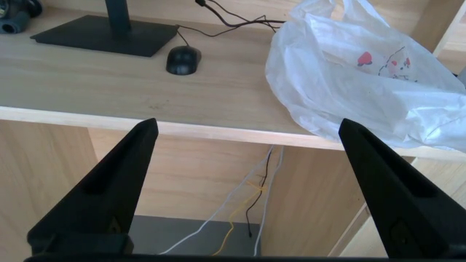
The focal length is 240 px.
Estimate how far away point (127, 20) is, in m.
0.52
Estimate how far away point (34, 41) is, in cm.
45.5
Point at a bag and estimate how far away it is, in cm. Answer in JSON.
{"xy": [350, 70], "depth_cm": 25.1}
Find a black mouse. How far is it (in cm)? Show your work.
Location: (183, 58)
Edges: (167, 60), (199, 60)
Apparent size = 199 - 167 = 32 px
Real size ~ 5.6 cm
Depth = focal length * real size / apparent size = 240 * 5.6 / 32 = 42.0 cm
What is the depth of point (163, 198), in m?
1.13
